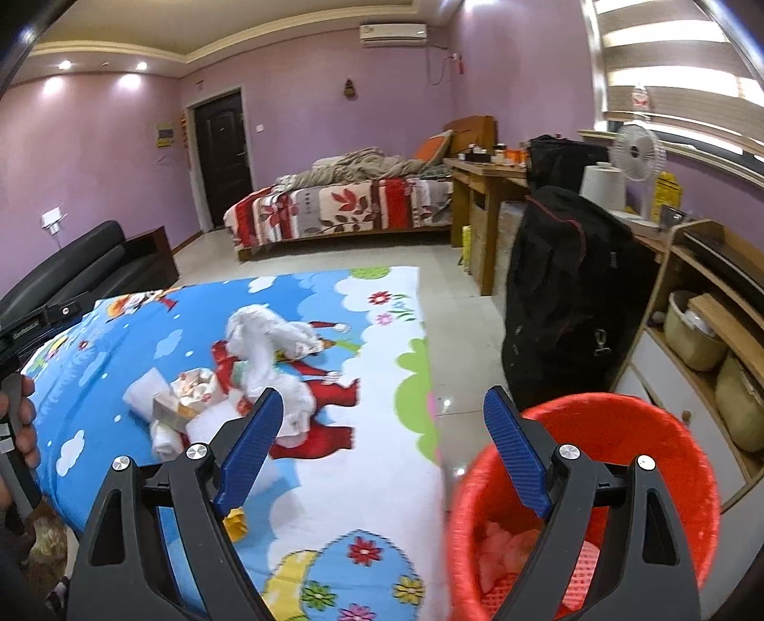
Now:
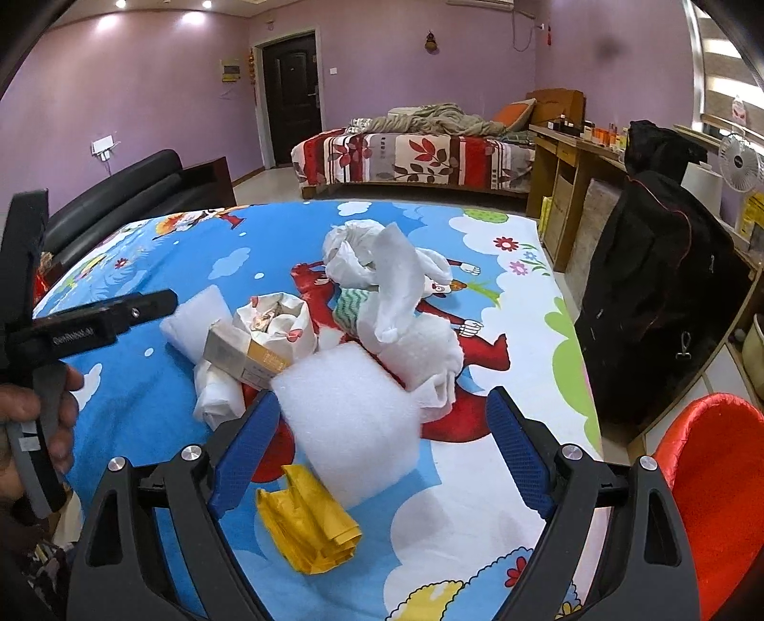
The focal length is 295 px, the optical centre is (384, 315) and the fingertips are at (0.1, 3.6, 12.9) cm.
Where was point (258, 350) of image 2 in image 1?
[184, 409]
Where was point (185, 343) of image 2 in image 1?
[141, 409]
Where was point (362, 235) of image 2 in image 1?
[248, 319]
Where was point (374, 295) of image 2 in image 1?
[248, 366]
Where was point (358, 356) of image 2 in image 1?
[229, 407]
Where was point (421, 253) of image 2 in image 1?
[290, 327]
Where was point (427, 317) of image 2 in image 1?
[282, 377]
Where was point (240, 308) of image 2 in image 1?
[173, 382]
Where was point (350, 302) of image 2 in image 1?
[238, 371]
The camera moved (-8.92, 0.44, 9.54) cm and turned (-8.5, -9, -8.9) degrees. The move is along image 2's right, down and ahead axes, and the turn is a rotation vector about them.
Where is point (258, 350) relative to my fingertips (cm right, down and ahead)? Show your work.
Same point in image 1: (184, 409)
Lens distortion: too large to triangulate
Depth ≈ 18.0 cm
Right of the camera ≈ -8.3 cm
Down from the camera ≈ 2.3 cm
Offset = (right, down, depth) - fingertips = (-8.3, 2.3, 18.0) - (0.1, 3.6, 12.9) = (-8.4, -1.3, 5.1) cm
Between the fingers? no
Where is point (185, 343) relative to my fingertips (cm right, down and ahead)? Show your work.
Same point in image 1: (141, 409)
Lens distortion: too large to triangulate
Depth ≈ 20.0 cm
Right of the camera ≈ -16.2 cm
Down from the camera ≈ 2.3 cm
Offset = (right, down, depth) - fingertips = (-16.2, 2.3, 20.0) - (0.1, 3.6, 12.9) = (-16.3, -1.3, 7.1) cm
Between the fingers? no
